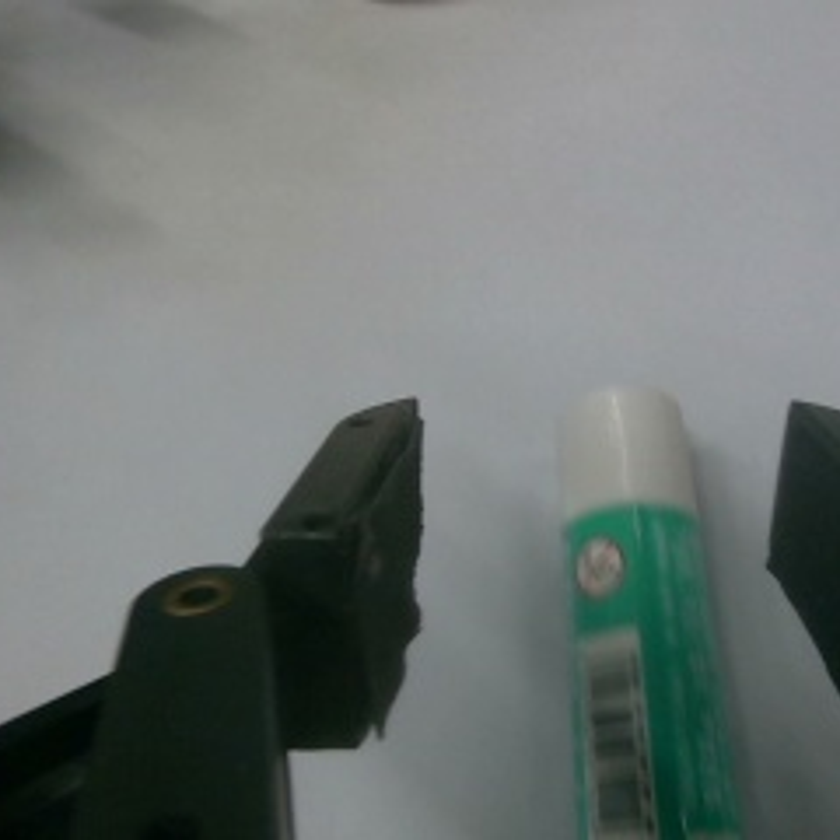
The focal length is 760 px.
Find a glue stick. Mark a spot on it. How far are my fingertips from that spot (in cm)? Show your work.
Where the fingertips would meet: pixel (584, 463), depth ~ 11.2 cm
Glue stick: pixel (652, 631), depth ~ 12.0 cm
Forward = object depth - fingertip depth = 12.0 - 11.2 = 0.8 cm
Right of the fingertips ~ 1.1 cm
Down from the fingertips ~ 2.7 cm
Total distance = sqrt(forward**2 + right**2 + down**2) = sqrt(0.8**2 + 1.1**2 + 2.7**2) = 3.0 cm
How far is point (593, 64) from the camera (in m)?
0.245
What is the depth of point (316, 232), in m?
0.219
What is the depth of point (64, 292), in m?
0.220
